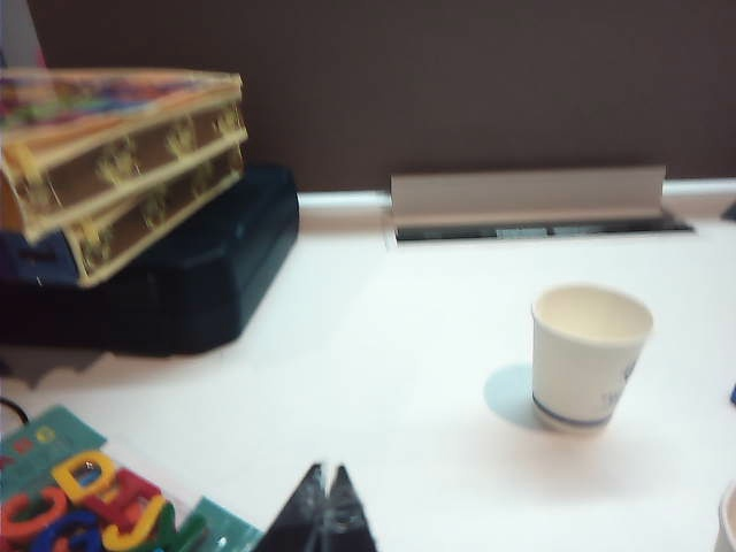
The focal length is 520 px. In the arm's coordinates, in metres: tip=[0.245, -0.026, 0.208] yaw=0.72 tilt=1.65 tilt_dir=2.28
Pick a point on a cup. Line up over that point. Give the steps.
Cup: at (591, 328)
Where the gripper would land: below the picture
Offset right in the picture ≈ 0.152 m
Offset up in the picture ≈ 0.247 m
Picture right, in the arm's axes = (cos(yaw), sin(yaw)) = (cos(0.72), sin(0.72)) = (0.752, 0.659)
Picture up, in the arm's axes = (-sin(yaw), cos(yaw)) = (-0.659, 0.752)
Move = offset right · picture right + offset up · picture up = 0.152 · (0.752, 0.659) + 0.247 · (-0.659, 0.752) = (-0.048, 0.286) m
Target = tip + move = (0.245, -0.026) + (-0.048, 0.286) = (0.197, 0.260) m
Distance to move = √((-0.048)² + 0.286²) = 0.290 m
Lined up to begin with (within 0.02 m)? 0.290 ≥ 0.02, so no
